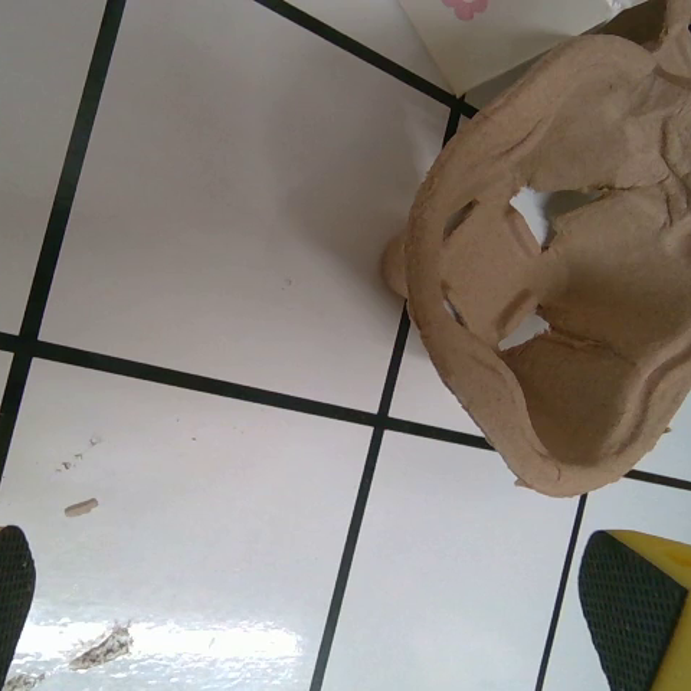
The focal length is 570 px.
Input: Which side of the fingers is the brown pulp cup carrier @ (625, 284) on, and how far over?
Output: Right by 10 cm
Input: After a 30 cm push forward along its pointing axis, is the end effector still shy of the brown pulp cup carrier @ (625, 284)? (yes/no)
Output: No
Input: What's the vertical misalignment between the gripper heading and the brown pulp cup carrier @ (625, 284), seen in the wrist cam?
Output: Up by 1 cm
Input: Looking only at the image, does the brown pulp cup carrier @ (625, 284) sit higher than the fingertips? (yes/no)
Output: Yes
